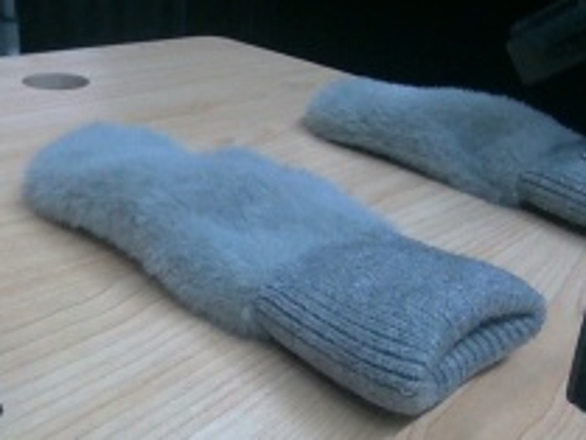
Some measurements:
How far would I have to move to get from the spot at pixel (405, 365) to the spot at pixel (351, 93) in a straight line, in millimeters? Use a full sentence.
The spot at pixel (405, 365) and the spot at pixel (351, 93) sit about 273 millimeters from each other.
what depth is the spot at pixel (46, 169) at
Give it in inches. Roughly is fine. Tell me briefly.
The depth of the spot at pixel (46, 169) is 11 inches.
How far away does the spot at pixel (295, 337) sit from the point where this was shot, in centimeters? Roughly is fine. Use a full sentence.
The distance between the lens and the spot at pixel (295, 337) is 19 centimeters.
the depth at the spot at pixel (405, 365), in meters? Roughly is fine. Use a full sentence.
Relative to the camera, the spot at pixel (405, 365) sits at a depth of 0.17 meters.
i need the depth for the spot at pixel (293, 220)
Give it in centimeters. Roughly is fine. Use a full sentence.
Along the camera's viewing axis, the spot at pixel (293, 220) is 25 centimeters out.
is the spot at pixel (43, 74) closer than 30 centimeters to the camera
No
